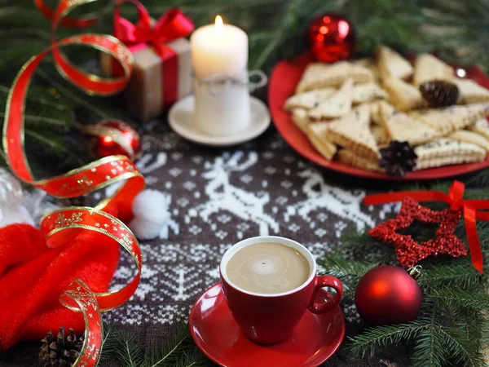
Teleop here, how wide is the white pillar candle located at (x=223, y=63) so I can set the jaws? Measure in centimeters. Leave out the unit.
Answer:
6
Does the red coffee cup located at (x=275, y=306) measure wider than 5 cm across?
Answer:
Yes
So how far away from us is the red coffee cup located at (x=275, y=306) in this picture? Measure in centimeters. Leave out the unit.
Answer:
72
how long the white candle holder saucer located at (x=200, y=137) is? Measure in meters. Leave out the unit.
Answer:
0.13
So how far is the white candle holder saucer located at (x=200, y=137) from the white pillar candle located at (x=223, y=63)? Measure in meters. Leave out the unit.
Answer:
0.10
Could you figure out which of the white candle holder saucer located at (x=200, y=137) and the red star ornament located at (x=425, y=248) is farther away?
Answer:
white candle holder saucer
